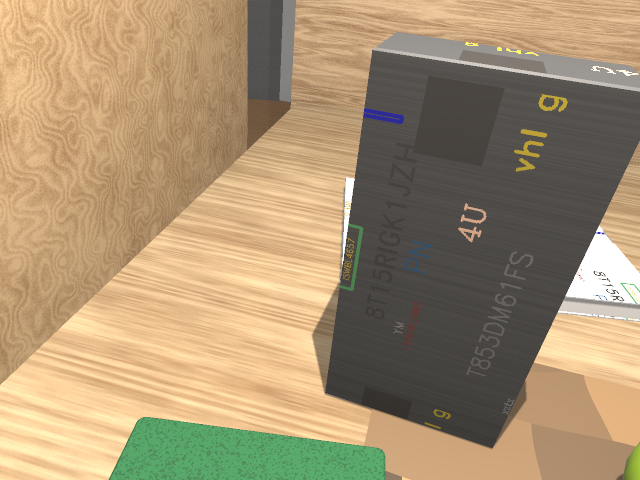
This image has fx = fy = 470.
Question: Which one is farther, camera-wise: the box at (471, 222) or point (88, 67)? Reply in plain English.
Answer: That would be point (88, 67).

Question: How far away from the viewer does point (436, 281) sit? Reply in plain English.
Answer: I'd estimate 19.1 cm.

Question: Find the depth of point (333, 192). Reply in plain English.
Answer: Depth: 44.6 cm.

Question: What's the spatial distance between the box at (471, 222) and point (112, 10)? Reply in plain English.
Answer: That's roughly 36.2 cm.

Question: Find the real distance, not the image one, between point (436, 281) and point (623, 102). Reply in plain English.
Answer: Best guess: 8.8 cm.

